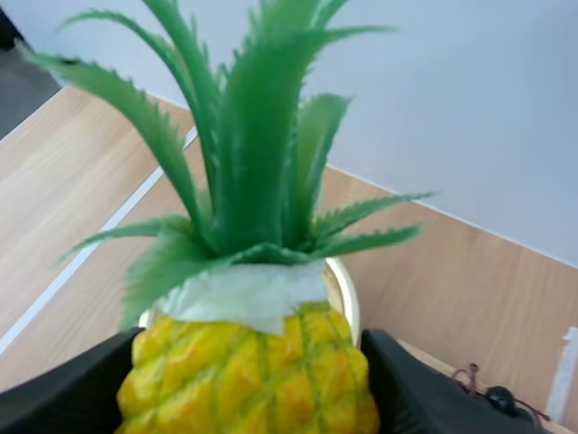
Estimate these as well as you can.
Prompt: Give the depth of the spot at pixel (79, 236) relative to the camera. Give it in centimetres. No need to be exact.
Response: Maybe 48 centimetres.

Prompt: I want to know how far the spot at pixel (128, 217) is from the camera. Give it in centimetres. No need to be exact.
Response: Roughly 49 centimetres.

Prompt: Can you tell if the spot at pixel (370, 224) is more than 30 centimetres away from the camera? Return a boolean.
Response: true

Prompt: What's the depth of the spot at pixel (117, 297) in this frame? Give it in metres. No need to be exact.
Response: 0.43 metres.

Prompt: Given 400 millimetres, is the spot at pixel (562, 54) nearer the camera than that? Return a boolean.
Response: true

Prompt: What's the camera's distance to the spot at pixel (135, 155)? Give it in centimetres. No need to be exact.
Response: Close to 54 centimetres.

